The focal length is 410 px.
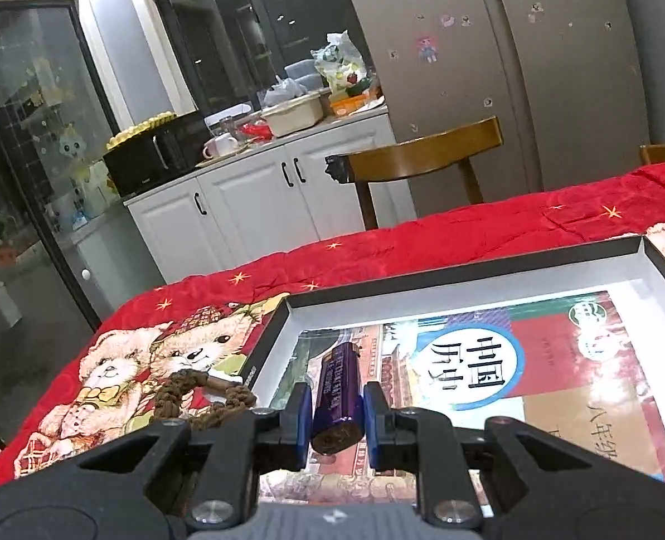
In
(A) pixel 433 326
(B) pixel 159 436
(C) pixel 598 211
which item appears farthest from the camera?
(C) pixel 598 211

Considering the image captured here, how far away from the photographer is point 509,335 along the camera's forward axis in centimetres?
27.8

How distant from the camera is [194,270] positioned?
6.819 ft

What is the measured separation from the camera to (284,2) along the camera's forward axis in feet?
5.907

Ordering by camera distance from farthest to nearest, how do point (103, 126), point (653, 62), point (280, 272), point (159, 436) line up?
point (103, 126) > point (653, 62) > point (280, 272) > point (159, 436)

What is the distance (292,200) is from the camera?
181.0 centimetres

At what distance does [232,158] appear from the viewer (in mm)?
1757

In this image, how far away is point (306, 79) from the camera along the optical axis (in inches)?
71.09

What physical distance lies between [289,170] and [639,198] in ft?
4.967

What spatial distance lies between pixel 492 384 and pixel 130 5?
252.9 centimetres

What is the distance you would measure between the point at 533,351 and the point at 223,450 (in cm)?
24.2

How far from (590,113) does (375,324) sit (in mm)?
1245

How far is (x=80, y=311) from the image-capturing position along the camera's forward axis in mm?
1679

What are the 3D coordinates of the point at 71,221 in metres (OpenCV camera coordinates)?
(-1.281, -0.254, 1.750)

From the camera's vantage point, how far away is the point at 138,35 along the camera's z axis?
188.3cm

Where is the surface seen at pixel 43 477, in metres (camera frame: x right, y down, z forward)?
(-0.051, 0.036, 0.053)

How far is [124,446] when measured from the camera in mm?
75

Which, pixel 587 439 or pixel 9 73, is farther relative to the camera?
pixel 9 73

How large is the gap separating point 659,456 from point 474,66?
1.244 metres

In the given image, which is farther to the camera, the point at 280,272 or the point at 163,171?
the point at 163,171

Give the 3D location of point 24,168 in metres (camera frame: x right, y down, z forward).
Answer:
(-1.388, -0.481, 1.457)

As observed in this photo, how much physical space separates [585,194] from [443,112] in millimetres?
871

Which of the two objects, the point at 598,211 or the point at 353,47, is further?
the point at 353,47
